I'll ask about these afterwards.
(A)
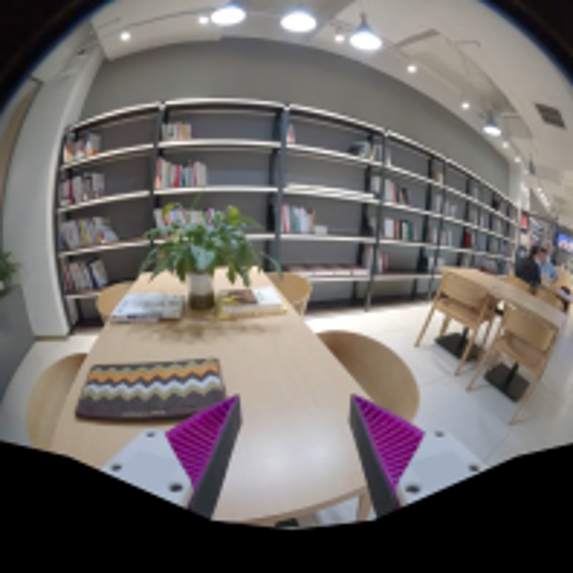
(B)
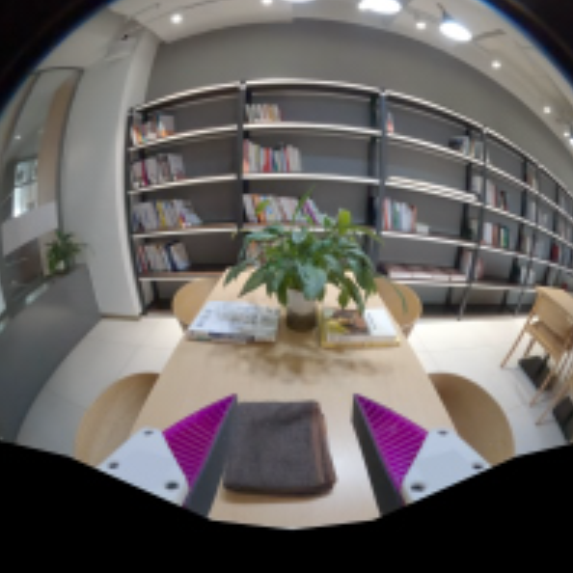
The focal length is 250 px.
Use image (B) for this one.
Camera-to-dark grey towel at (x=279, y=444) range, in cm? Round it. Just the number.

36

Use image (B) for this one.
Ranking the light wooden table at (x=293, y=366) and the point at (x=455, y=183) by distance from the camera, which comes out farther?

point at (x=455, y=183)

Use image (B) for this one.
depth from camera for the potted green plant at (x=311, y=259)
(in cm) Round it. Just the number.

63

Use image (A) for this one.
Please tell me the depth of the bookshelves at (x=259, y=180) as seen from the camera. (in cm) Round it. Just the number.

222

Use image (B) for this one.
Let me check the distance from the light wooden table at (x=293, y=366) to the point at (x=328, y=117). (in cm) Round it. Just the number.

201

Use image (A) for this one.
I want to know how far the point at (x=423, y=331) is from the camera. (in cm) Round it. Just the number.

202

